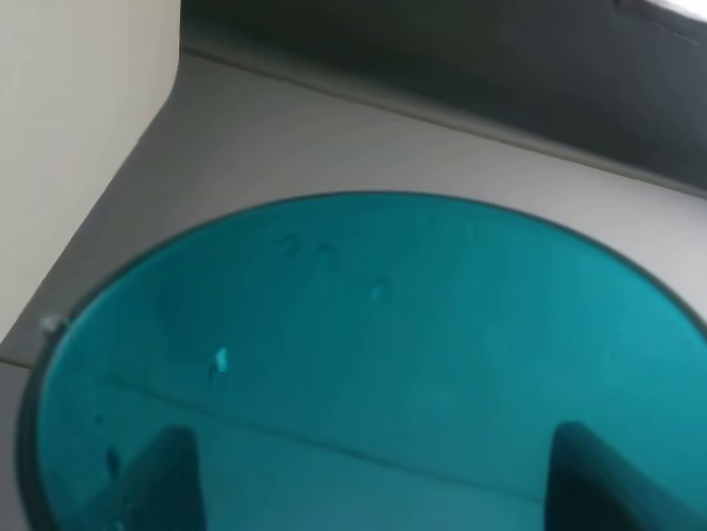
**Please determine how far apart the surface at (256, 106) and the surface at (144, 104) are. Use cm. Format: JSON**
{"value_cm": 16.0}

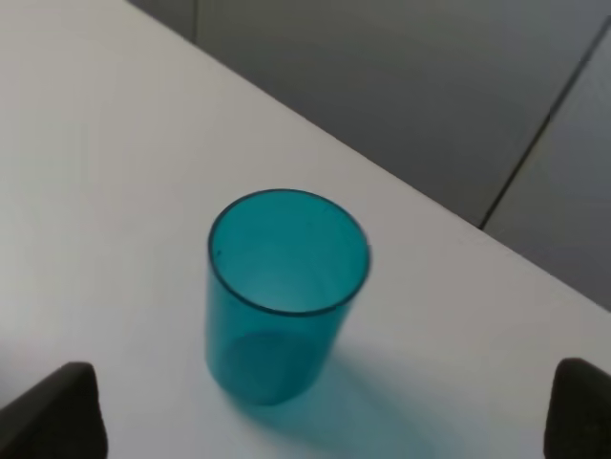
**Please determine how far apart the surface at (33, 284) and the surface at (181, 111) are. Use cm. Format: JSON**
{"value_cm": 18.2}

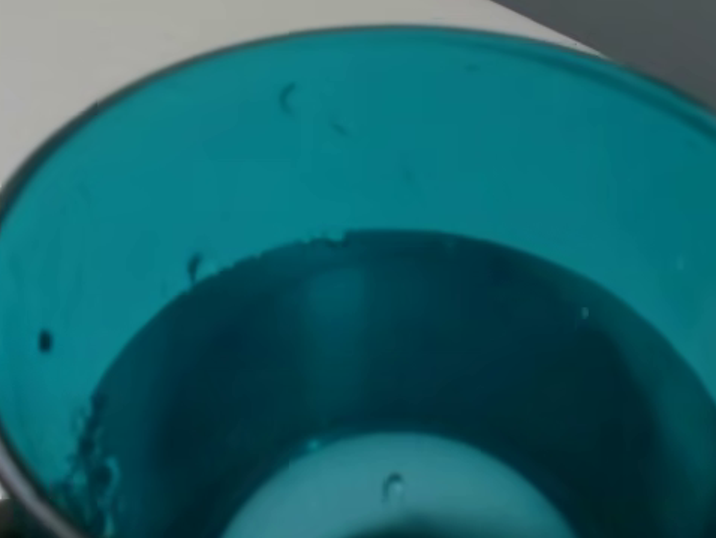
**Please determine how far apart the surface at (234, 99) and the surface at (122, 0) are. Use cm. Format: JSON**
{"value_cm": 23.3}

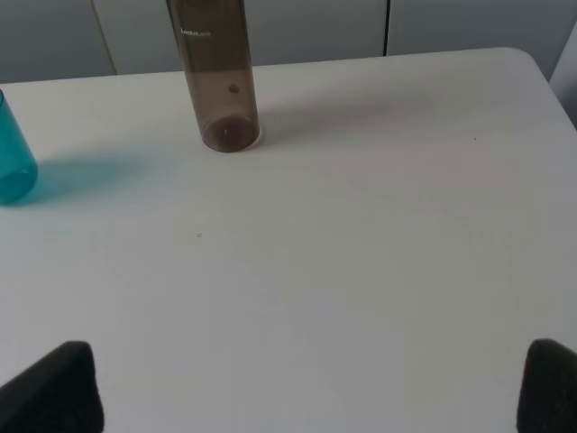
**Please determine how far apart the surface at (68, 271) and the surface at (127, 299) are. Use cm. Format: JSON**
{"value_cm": 6.8}

